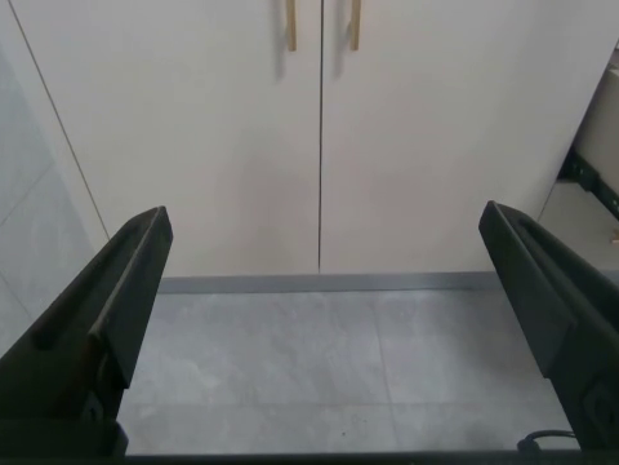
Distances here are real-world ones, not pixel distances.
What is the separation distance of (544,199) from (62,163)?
0.829 metres

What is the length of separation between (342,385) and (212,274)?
340mm

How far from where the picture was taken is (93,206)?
0.728 metres

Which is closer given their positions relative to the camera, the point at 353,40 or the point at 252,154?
the point at 353,40

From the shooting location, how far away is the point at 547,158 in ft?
2.312

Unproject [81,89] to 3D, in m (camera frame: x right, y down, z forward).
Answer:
(-0.327, -0.205, 0.591)

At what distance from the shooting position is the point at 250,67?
585mm

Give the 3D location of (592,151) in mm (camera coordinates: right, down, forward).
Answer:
(438, -125, 661)

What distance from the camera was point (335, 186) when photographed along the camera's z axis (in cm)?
72.9

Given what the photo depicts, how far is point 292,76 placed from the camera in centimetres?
59.7

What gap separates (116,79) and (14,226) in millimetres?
246

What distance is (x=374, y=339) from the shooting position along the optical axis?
892 millimetres

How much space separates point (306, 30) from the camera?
55.6 cm

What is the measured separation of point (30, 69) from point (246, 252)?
0.454m

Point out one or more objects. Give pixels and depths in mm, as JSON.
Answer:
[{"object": "double cabinet doors", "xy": [317, 116], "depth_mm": 640}]

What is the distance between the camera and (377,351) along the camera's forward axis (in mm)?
866

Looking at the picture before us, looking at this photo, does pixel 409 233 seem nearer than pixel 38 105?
No

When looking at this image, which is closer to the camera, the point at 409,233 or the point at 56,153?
the point at 56,153
